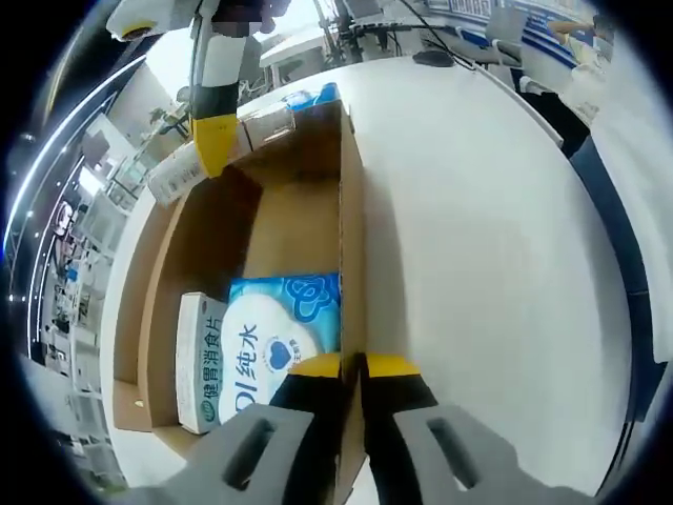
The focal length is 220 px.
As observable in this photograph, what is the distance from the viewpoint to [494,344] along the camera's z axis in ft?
0.432

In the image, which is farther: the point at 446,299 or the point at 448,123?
the point at 448,123

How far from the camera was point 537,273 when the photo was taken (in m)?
0.139

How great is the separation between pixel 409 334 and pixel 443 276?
0.053m

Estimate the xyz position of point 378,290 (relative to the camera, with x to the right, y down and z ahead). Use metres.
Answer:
(0.024, 0.026, 0.176)

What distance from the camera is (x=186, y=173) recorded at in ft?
0.366

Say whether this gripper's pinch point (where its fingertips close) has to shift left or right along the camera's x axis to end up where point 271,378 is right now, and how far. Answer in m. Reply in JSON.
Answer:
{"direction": "left", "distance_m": 0.040}

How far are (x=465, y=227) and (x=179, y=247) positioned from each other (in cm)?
25.2

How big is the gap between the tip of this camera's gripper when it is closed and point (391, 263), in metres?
0.084

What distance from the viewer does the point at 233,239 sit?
22.1 cm

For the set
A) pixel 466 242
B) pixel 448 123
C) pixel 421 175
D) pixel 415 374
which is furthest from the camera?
pixel 448 123

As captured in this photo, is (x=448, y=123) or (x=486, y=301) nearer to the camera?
(x=486, y=301)

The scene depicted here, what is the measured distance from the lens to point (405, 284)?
172 mm

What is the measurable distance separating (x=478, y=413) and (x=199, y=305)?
0.228 metres

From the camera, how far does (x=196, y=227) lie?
173mm

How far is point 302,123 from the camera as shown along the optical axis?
0.180m

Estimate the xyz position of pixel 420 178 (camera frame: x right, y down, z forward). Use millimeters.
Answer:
(74, -82, 210)

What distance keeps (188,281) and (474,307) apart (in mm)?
239

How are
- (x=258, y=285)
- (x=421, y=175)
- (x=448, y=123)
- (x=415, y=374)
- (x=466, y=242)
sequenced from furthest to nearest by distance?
1. (x=448, y=123)
2. (x=421, y=175)
3. (x=466, y=242)
4. (x=258, y=285)
5. (x=415, y=374)

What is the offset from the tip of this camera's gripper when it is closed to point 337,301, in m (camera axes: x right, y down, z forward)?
(-0.004, -0.026, 0.003)

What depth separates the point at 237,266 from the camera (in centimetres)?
22.1

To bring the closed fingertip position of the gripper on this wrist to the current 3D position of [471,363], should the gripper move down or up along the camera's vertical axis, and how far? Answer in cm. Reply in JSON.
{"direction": "down", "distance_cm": 2.6}

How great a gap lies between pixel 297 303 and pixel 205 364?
9.7cm

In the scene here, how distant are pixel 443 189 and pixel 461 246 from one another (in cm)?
6.3

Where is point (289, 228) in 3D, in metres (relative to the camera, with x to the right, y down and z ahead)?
(-0.060, -0.031, 0.225)

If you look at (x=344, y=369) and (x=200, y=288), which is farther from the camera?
(x=200, y=288)

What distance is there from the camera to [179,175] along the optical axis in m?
0.109
